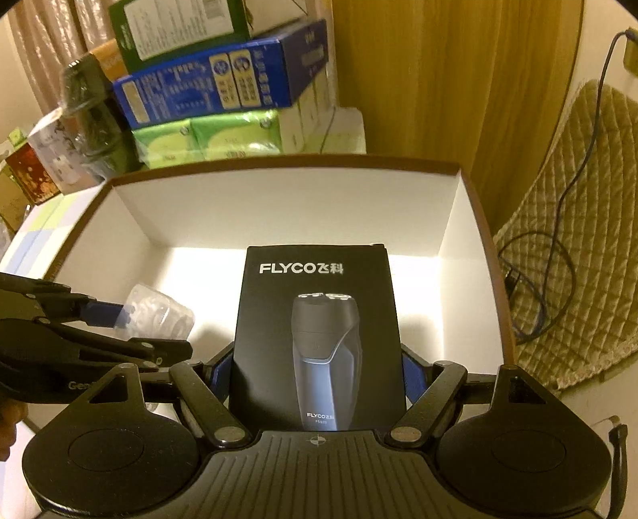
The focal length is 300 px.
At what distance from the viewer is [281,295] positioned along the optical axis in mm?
124

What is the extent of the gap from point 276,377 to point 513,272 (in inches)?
25.08

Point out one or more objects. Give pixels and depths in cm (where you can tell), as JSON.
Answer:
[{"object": "quilted chair cushion", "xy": [578, 222]}, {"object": "black FLYCO shaver box", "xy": [318, 335], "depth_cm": 11.2}, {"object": "clear box", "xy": [157, 314]}, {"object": "dark bottle", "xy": [93, 114], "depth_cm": 33.8}]

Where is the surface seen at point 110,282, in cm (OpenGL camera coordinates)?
(-21.4, -2.0, -25.6)

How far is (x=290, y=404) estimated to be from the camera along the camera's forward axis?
0.099 metres

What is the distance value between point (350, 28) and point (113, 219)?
44.6cm

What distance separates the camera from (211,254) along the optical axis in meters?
0.311

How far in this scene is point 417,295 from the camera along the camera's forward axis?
256 mm

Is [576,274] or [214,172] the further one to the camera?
[576,274]

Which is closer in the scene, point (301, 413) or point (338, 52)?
point (301, 413)

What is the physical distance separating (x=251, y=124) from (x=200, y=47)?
12.2 centimetres

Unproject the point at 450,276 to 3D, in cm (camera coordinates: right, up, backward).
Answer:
(10.7, -1.3, -22.8)

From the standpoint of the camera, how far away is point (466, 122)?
1.643 ft

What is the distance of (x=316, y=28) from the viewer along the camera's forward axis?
1.133 feet

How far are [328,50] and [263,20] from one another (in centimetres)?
16.9

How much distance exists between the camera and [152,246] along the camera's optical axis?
1.066 feet

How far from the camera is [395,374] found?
10.6 centimetres

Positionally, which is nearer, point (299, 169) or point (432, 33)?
point (299, 169)
